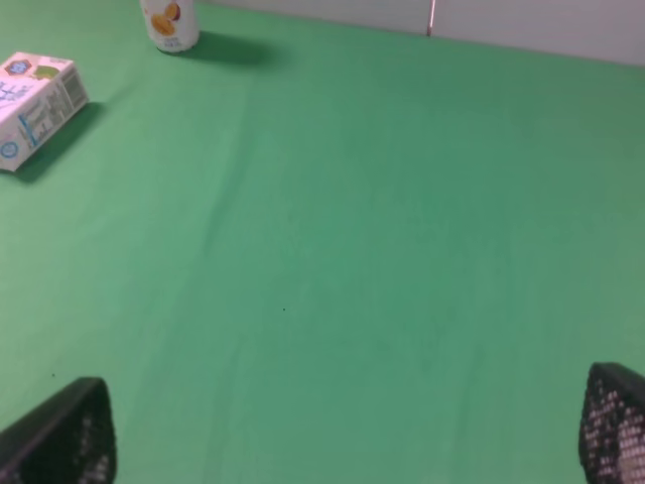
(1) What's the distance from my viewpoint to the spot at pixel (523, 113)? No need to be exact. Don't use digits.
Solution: sixty centimetres
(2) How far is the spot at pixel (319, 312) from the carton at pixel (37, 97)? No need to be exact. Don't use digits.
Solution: thirty-one centimetres
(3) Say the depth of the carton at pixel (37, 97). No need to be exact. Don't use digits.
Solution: fifty-three centimetres
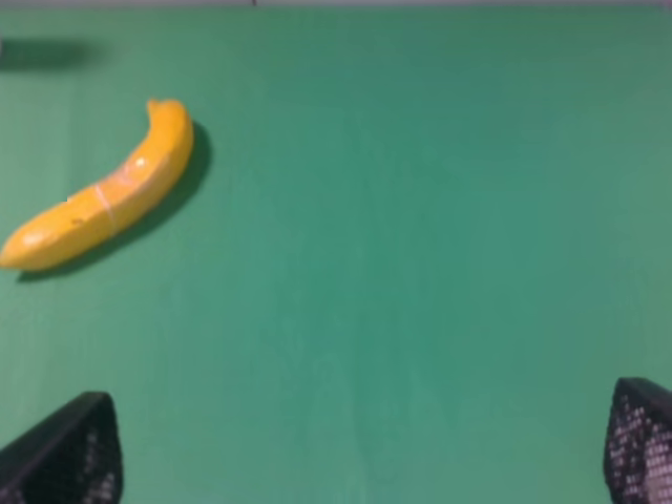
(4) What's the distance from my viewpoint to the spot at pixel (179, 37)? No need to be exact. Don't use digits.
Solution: sixty-five centimetres
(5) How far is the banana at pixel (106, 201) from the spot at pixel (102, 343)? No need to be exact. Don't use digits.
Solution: eleven centimetres
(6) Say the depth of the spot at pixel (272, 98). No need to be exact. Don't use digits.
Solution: fifty-nine centimetres
